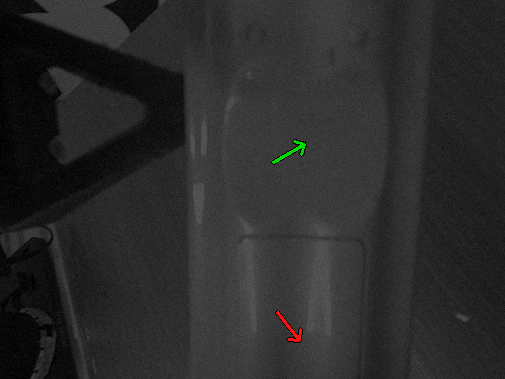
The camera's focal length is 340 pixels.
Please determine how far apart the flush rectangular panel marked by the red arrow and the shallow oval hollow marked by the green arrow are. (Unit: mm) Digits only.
34
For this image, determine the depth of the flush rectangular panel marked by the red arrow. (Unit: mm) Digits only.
64
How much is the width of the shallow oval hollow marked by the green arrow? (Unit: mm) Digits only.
30
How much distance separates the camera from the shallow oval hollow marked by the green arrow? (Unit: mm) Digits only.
61
